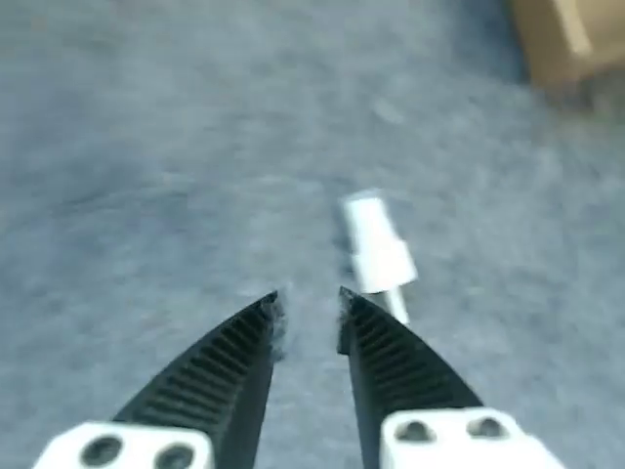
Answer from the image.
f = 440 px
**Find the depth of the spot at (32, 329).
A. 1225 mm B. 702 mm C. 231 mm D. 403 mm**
C

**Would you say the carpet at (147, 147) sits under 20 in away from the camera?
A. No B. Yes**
B

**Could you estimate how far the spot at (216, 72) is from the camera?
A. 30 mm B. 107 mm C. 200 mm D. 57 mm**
C

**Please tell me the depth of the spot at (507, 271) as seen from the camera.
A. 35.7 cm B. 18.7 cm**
B

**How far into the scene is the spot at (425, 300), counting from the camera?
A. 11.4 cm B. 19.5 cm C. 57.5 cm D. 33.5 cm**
B

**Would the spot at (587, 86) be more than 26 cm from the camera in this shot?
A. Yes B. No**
B

